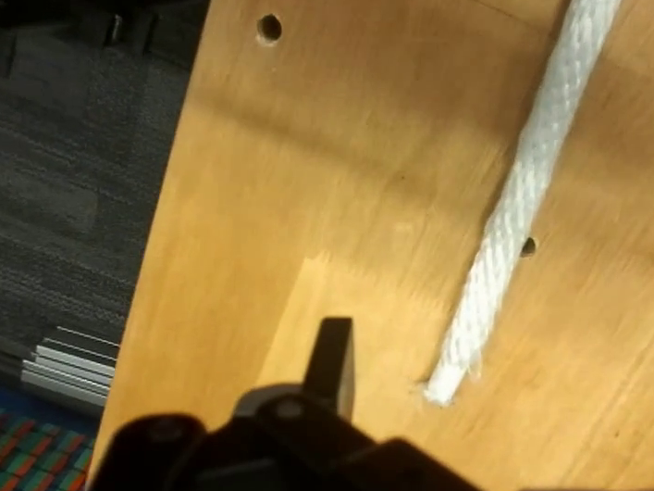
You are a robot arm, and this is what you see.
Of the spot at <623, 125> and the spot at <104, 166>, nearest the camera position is the spot at <623, 125>.
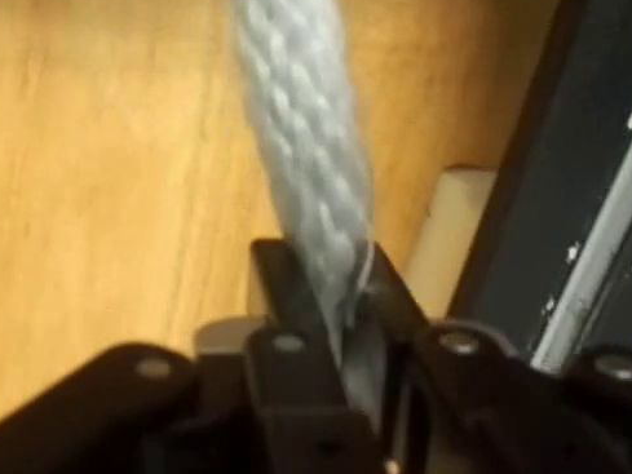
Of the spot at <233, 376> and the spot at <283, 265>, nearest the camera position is the spot at <233, 376>.
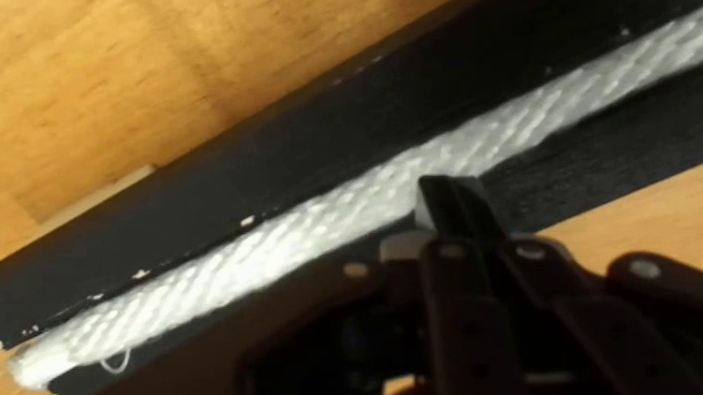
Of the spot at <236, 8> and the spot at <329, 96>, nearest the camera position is the spot at <329, 96>.
